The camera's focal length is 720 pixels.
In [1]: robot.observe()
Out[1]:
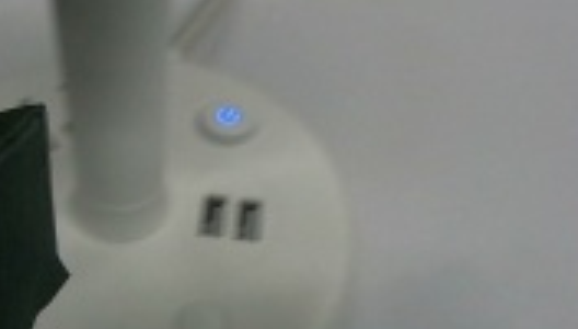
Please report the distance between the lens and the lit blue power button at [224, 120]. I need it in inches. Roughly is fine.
~8 inches

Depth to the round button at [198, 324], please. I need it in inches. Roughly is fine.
~6 inches

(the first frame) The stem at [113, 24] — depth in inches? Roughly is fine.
~5 inches

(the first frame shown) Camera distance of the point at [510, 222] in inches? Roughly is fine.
~9 inches

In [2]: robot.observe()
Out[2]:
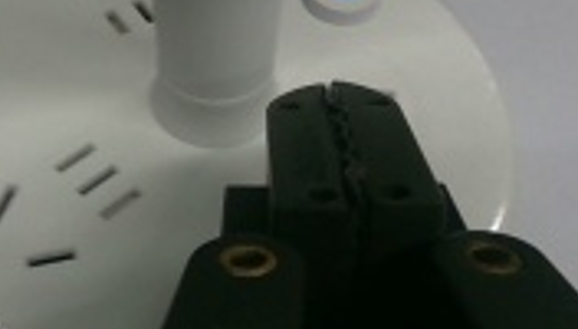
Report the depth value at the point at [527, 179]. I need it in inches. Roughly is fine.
~7 inches

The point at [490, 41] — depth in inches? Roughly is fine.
~8 inches

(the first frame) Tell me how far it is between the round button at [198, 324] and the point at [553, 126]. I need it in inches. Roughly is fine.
~7 inches

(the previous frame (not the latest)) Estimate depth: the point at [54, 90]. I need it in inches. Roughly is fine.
~8 inches

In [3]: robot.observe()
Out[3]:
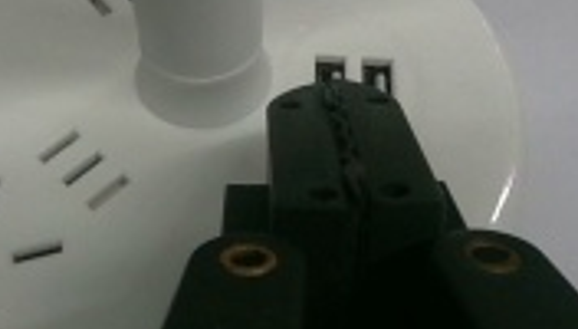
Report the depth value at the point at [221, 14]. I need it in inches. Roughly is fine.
~4 inches

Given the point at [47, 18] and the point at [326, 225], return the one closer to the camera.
the point at [326, 225]

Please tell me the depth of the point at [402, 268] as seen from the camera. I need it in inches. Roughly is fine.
~3 inches

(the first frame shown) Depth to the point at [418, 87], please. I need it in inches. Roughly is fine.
~11 inches

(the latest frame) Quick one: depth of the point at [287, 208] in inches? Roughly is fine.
~3 inches

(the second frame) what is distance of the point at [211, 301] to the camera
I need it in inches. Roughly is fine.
~3 inches

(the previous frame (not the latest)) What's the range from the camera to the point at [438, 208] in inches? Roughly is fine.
~3 inches

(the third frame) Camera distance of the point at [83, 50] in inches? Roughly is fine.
~5 inches

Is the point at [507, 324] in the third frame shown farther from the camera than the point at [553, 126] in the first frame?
no

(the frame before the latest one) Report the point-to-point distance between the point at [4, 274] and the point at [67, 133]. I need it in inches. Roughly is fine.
~1 inch

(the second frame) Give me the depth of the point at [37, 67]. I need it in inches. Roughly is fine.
~5 inches

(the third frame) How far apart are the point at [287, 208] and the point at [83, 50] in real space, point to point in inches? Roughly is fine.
~3 inches

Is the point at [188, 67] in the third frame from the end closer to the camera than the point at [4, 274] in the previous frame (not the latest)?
no

